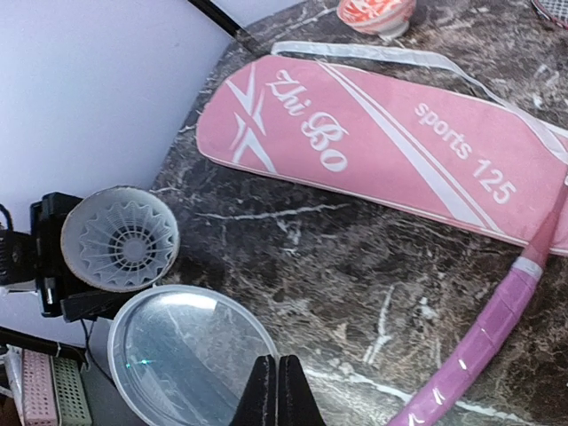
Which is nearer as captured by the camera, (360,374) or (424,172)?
(360,374)

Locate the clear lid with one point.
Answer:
(191, 355)

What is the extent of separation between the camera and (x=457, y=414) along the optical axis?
0.16 meters

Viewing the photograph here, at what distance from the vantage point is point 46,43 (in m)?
0.48

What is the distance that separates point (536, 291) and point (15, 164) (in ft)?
2.77

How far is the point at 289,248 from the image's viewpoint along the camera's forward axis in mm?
331

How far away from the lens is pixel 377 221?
27.3 cm

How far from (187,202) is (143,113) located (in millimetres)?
325

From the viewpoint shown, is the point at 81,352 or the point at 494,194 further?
the point at 81,352

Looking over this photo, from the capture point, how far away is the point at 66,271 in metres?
0.21

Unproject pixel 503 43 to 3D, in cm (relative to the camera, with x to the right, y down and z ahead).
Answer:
(24.7, -18.4, 23.0)

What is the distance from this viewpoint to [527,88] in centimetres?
20.3

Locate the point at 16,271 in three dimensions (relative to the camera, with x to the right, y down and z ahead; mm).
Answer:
(-169, 37, 146)

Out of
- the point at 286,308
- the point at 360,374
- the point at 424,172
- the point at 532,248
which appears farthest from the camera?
the point at 286,308

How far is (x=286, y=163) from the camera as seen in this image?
37.5cm

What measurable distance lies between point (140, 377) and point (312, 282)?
8.38 inches

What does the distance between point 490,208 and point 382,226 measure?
9.9cm

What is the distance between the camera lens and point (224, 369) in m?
0.10
